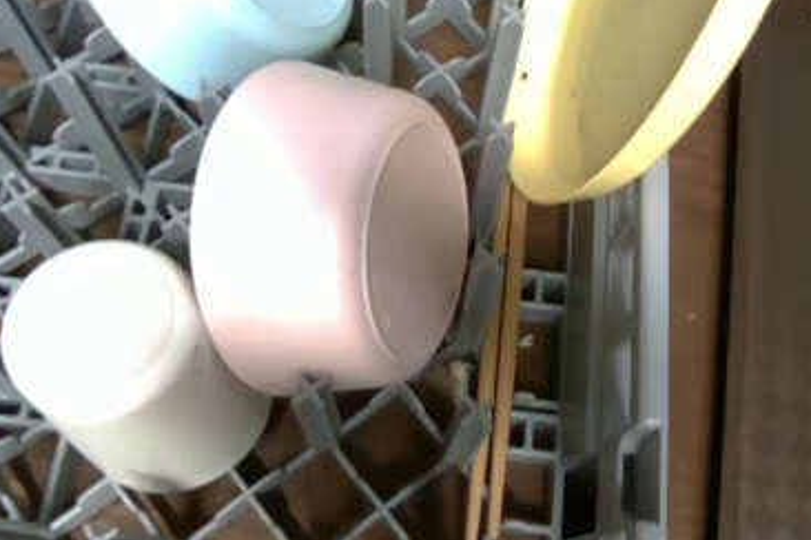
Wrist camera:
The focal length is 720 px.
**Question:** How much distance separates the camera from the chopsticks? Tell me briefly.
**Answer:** About 30.9 cm from the camera.

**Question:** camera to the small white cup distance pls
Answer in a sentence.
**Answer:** I'd estimate 20.6 cm.

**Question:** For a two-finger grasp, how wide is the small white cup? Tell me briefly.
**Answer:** roughly 5.0 cm

